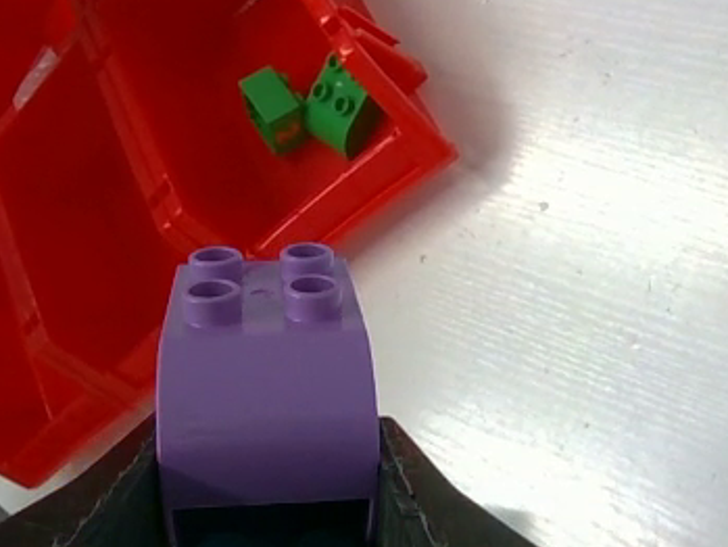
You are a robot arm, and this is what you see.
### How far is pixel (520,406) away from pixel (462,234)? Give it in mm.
84 mm

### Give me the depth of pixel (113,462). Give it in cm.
11.4 cm

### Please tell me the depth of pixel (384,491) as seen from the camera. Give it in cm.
11.2 cm

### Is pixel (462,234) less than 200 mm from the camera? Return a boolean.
false

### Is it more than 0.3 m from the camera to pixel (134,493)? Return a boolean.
false

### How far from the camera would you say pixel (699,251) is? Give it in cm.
32.9 cm

